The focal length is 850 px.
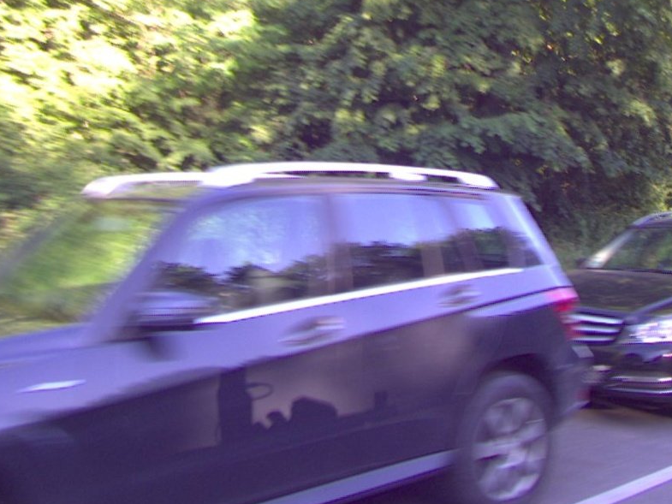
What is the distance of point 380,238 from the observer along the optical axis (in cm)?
558

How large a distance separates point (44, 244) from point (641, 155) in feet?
49.8

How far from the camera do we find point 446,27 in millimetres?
14100

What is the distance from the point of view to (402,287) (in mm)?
3809

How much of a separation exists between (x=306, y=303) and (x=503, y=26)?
379 inches

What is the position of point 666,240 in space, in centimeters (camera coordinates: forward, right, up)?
(836, 322, 11)

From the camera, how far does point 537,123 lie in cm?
1396

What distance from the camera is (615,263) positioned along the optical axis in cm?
732

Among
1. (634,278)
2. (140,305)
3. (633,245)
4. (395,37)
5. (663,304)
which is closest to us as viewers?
(140,305)

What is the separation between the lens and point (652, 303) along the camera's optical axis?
6095mm

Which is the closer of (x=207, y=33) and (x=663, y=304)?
(x=663, y=304)

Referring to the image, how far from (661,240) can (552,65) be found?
6.68m

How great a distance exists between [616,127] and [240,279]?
1286 cm

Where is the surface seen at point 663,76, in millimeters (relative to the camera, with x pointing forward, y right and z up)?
(15045, 5800, 3006)

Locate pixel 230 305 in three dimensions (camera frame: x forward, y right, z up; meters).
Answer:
(4.25, -0.53, -0.25)

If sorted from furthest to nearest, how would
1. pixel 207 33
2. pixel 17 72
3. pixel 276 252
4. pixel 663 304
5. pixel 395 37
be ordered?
1. pixel 207 33
2. pixel 395 37
3. pixel 17 72
4. pixel 663 304
5. pixel 276 252

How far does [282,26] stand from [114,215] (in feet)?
40.6

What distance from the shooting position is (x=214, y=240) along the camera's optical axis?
4446 millimetres

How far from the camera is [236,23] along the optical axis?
14.3 meters

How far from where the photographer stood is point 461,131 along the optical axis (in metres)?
13.6

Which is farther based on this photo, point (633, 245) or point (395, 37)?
point (395, 37)

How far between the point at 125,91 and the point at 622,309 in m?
11.7

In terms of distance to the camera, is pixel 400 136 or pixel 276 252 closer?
pixel 276 252
